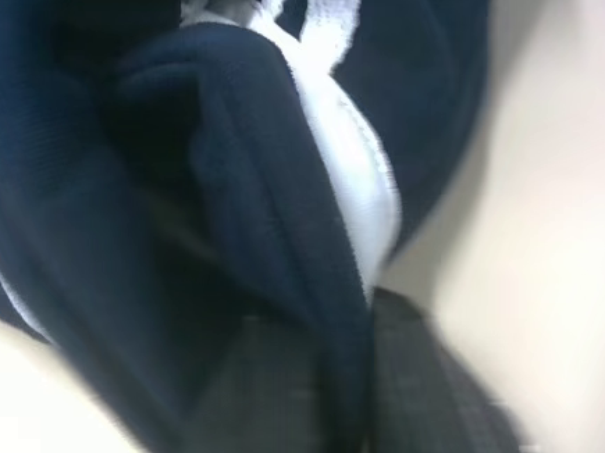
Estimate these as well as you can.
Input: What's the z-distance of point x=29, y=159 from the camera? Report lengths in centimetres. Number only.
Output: 8.0
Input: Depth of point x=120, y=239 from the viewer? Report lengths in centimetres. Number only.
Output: 8.1
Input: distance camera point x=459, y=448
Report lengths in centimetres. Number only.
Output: 6.1
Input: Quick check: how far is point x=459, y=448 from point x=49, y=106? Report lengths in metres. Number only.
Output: 0.075
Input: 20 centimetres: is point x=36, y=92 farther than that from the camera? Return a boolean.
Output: false
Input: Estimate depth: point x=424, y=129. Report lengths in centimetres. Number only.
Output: 10.6
